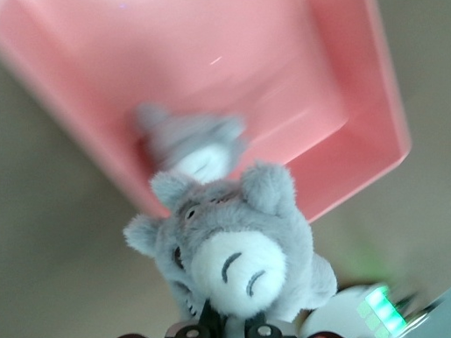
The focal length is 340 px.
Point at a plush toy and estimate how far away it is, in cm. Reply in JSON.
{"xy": [232, 247], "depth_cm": 13.5}
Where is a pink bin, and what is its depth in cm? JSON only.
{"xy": [280, 48], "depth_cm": 35.3}
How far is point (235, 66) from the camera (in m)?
0.346
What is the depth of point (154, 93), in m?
0.333
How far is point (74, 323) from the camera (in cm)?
42.9
